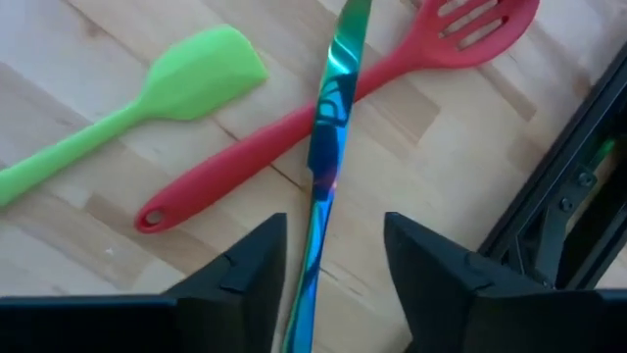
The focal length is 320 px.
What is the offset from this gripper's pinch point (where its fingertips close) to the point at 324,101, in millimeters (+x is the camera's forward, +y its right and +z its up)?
(67, -3, 59)

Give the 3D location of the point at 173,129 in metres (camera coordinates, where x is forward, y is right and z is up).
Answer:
(0.181, -0.078, 0.025)

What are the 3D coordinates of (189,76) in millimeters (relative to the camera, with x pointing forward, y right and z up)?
(177, -68, 54)

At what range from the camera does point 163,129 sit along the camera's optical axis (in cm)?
18.0

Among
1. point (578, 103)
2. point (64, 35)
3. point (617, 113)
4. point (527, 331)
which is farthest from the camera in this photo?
point (578, 103)

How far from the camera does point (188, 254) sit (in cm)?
18.9

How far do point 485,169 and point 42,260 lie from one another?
275mm

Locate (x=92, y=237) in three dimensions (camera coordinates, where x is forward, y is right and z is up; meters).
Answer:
(0.180, -0.124, -0.036)

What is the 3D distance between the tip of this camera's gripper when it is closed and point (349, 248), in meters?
0.101

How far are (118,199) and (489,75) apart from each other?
24.2 cm

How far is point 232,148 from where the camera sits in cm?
18.0

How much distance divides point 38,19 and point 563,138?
0.324 m

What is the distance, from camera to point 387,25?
7.64 inches

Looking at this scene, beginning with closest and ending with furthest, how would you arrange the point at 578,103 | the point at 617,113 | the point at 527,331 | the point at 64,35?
the point at 527,331
the point at 64,35
the point at 617,113
the point at 578,103

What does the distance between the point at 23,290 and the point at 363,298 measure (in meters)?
0.199

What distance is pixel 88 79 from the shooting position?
0.171 m

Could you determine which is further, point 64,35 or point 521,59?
point 521,59

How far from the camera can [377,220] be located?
206mm

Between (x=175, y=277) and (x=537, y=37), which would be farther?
(x=537, y=37)

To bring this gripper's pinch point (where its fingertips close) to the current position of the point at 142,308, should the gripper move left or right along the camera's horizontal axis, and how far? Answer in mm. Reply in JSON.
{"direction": "left", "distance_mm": 29}

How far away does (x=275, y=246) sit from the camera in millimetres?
81

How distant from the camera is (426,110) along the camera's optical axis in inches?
8.02

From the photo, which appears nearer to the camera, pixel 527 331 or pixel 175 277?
pixel 527 331

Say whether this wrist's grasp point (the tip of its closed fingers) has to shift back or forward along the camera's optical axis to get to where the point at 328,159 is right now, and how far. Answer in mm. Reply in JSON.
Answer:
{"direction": "forward", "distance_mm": 74}

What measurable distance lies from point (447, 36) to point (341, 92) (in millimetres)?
82

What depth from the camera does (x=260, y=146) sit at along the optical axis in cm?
18.1

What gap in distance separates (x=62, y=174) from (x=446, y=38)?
0.777 feet
